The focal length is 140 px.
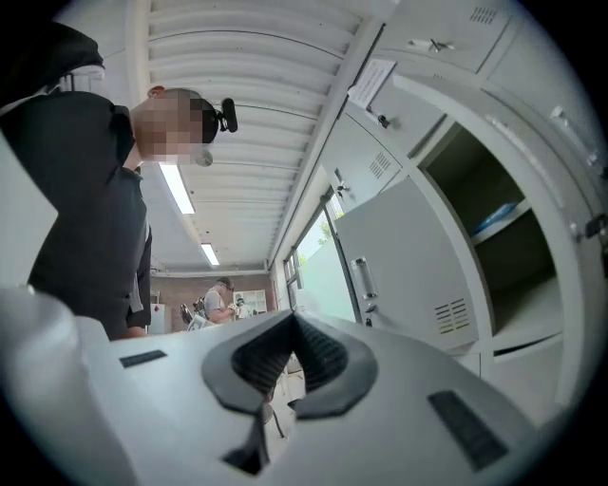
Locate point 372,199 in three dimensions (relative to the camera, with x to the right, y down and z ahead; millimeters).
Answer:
(212, -124, 379)

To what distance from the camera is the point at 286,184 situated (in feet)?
7.13

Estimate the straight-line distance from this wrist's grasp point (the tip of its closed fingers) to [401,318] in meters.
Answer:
0.32

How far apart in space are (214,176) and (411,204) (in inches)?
88.69

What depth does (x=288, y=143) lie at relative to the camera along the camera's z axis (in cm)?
160.0

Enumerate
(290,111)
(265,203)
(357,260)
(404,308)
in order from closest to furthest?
(404,308), (357,260), (290,111), (265,203)

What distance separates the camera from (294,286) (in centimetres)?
356.2

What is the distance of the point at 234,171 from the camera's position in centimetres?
178.9

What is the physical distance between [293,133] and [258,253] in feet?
10.91

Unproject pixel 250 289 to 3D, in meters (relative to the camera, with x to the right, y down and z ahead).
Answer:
(-1.496, 1.451, 4.166)

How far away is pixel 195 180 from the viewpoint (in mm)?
1734

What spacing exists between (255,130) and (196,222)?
209.3 cm

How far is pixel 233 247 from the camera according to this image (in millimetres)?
3541

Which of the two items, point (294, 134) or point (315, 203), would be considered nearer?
point (294, 134)

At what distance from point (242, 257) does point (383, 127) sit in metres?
4.37

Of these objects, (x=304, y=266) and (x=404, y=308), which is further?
(x=304, y=266)

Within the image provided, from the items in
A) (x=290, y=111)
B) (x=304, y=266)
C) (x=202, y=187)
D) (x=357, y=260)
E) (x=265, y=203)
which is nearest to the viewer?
(x=357, y=260)

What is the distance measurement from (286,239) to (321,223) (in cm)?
107.4

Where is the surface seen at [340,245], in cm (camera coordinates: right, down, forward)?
(51.1, 3.4, 174.1)

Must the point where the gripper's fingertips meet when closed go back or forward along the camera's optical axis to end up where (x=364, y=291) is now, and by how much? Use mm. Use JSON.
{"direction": "forward", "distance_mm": 241}

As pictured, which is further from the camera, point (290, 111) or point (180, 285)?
point (180, 285)

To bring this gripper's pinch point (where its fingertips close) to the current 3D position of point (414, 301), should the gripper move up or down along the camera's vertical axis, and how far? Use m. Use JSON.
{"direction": "down", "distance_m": 0.080}

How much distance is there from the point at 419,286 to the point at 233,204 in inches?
103.14

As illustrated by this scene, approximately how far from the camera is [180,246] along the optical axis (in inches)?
113.60

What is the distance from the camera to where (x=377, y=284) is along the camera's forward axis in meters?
0.33

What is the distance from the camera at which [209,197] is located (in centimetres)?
207.9

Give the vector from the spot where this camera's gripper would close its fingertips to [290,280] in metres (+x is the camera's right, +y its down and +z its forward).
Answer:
(-0.231, 0.941, 3.589)
